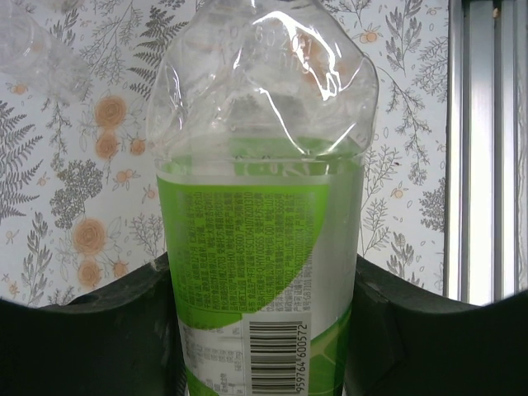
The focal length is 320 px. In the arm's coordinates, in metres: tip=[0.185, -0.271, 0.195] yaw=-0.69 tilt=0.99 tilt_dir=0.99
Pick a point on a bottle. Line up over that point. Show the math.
Bottle: at (228, 172)
Where the gripper would land: (263, 239)
Gap right in the image ≈ 0.007 m (as if seen from straight overhead; perspective puts the point's pixel left of the landing spot)
Gap up in the image ≈ 0.015 m
Image right, in the arm's axes = (cos(yaw), sin(yaw)) = (cos(-0.69), sin(-0.69)) = (0.771, -0.637)
Image up, in the arm's axes = (-sin(yaw), cos(yaw)) = (0.637, 0.771)
Move = gap right * image right + gap up * image up = 0.007 * (0.771, -0.637) + 0.015 * (0.637, 0.771) = (0.015, 0.007) m
New position = tip + move = (0.185, -0.271) + (0.015, 0.007) = (0.200, -0.264) m
Distance to move = sqrt(0.015^2 + 0.007^2) = 0.017 m
Lined up before the move (within 0.02 m)? 0.017 < 0.02, so yes
